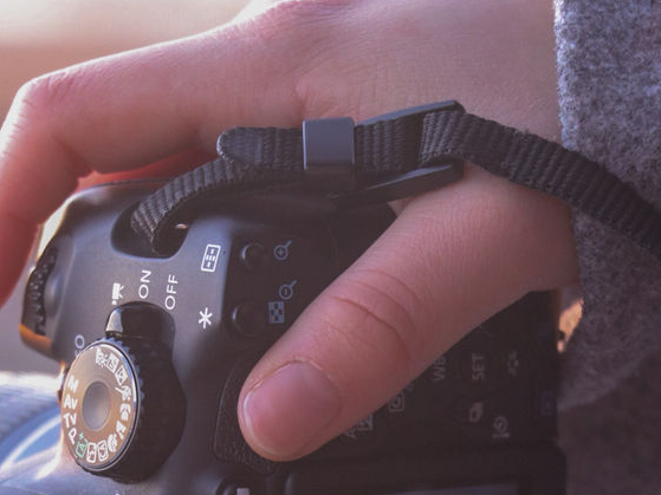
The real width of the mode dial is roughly 2.1 cm.
